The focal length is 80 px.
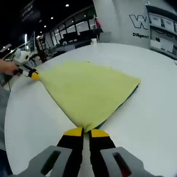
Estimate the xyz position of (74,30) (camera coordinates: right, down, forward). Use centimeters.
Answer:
(-80.3, -349.1, 370.4)

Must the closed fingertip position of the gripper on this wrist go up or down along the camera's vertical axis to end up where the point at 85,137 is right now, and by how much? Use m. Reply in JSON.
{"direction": "down", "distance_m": 0.020}

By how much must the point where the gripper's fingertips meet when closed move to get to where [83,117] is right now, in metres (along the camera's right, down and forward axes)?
(-0.015, -0.010, 0.009)

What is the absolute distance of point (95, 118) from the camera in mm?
126

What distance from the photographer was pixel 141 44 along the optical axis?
1676 mm

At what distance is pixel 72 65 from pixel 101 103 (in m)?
0.274

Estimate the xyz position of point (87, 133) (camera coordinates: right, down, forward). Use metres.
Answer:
(-0.002, 0.075, 0.114)

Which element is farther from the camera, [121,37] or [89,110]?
[121,37]

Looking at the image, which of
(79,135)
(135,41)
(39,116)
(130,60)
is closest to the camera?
(79,135)

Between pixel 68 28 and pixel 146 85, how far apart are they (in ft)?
18.016

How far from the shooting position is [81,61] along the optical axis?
390mm

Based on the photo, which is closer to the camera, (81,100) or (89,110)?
(89,110)

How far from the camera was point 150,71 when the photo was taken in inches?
9.31

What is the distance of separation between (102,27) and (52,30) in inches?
208.82

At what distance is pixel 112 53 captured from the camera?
1.493 feet

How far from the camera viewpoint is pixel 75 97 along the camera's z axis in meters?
0.179

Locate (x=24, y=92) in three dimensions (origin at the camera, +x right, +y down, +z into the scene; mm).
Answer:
(-294, 14, 271)

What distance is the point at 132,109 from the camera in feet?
0.453

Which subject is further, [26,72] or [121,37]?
[121,37]

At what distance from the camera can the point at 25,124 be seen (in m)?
0.138

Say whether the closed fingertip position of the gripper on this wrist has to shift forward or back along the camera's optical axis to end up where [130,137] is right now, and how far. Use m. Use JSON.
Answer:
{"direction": "back", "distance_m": 0.030}

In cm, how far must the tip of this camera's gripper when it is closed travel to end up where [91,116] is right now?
1.5

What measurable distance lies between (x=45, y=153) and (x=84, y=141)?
76mm

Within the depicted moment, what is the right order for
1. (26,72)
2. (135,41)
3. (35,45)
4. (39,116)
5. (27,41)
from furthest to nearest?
(27,41)
(135,41)
(35,45)
(26,72)
(39,116)

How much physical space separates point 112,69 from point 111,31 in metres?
2.449

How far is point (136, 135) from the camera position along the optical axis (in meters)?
0.095

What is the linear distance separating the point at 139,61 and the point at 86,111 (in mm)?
369
